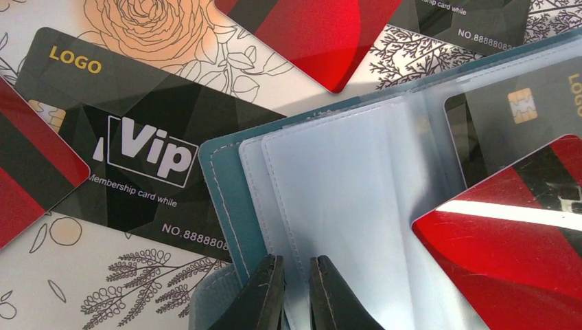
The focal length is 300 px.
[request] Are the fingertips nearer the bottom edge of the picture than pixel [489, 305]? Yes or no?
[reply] no
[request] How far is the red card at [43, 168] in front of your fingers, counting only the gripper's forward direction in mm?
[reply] 9
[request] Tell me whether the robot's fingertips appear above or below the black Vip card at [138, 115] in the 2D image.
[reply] below
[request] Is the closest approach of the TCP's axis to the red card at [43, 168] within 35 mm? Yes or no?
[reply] no
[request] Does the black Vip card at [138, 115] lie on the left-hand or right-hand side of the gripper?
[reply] left
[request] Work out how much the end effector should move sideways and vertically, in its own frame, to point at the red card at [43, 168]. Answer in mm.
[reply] 79 to the left, 32 up
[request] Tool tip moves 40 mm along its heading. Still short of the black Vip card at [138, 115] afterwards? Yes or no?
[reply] no
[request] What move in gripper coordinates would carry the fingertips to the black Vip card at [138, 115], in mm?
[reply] 52 to the left, 45 up, 22 forward
